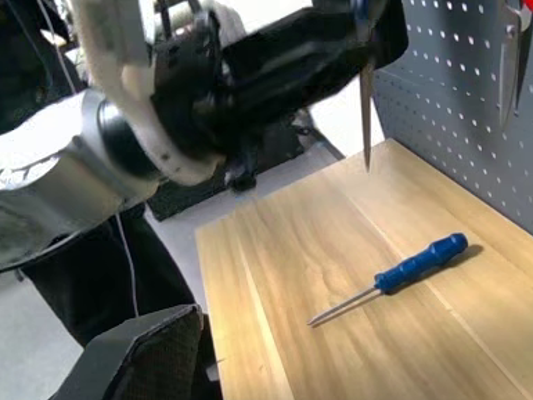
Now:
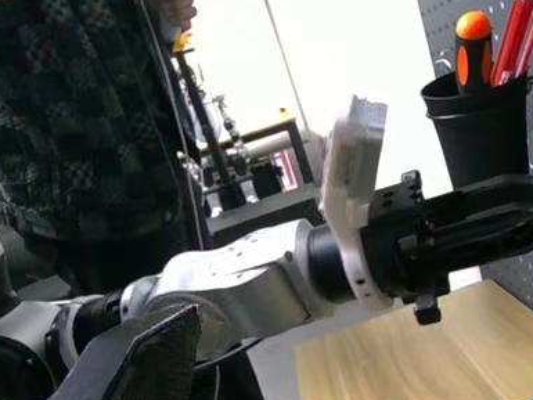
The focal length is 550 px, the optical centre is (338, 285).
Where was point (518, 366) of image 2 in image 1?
[414, 220]
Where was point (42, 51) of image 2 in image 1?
out of view
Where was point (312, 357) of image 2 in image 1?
[213, 237]
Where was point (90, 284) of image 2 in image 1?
out of view
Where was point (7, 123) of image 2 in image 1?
out of view
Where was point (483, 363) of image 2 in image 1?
[381, 221]
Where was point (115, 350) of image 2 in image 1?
on the gripper
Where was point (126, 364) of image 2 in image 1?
on the gripper
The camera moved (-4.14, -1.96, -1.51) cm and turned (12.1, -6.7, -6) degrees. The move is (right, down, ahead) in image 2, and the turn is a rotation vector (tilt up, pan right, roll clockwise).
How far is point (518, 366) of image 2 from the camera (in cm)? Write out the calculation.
Same point in image 1: (414, 220)
Lens distortion: small
Corrected for the turn = (414, 220) rotated by (-12.1, 6.7, 6) degrees = (481, 348)
Disparity in x = 481 - 518 = -37 px
Pixels from centre = 481 - 338 = 143 px
Depth = (focal length * move right - pixels from centre * move ahead) / disparity = (550 * (-4.14) - 143 * (-1.51)) / (-37) = (-2277 - (-215.93)) / (-37) = -2061.07 / (-37) = 55.7 cm
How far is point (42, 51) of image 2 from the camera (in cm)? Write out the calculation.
Same point in image 1: out of view, so can't triangulate
Depth by eye ~ 81.1 cm
